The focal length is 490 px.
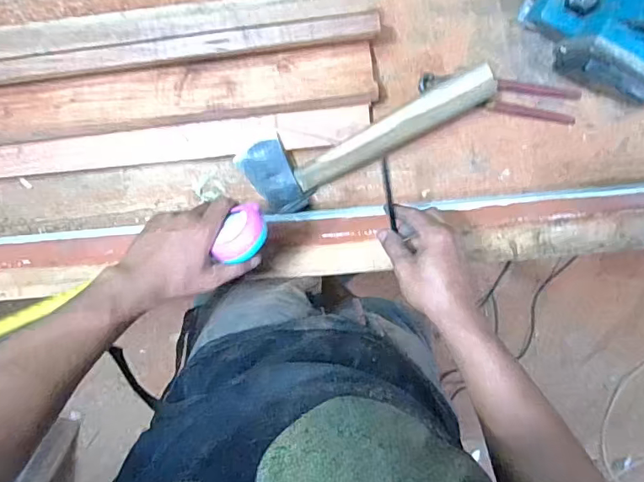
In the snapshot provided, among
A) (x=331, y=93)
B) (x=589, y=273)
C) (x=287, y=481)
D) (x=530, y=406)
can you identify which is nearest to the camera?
(x=287, y=481)

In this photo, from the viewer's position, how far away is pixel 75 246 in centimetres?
71.4

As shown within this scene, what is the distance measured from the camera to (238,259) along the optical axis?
531 mm

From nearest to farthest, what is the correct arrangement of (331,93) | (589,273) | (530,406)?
(530,406) < (331,93) < (589,273)

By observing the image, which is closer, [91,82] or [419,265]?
[419,265]

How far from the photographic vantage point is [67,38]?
63.3cm

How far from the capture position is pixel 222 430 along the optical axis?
0.36m

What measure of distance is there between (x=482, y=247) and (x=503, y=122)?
0.597 feet

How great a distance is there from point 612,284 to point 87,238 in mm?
1331

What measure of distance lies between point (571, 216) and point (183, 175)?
1.851 ft

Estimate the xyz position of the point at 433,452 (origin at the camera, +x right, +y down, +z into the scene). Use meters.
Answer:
(0.081, 0.153, 0.351)

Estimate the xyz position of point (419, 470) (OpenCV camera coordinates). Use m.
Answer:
(0.064, 0.150, 0.319)

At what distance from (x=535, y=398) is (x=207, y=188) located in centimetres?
51.6

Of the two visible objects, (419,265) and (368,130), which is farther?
(368,130)

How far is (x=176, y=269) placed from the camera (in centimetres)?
49.9

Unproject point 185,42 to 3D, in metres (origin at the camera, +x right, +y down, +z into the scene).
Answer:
(-0.172, -0.249, 0.610)

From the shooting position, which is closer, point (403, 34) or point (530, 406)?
point (530, 406)

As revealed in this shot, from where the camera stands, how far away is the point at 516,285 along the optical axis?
137.2 cm

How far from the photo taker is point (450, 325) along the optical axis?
46.8 centimetres

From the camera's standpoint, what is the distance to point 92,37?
2.021 ft

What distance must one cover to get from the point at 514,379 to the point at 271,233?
0.37m

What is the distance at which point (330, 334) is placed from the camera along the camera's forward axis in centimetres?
52.7

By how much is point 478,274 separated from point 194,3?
102.6cm
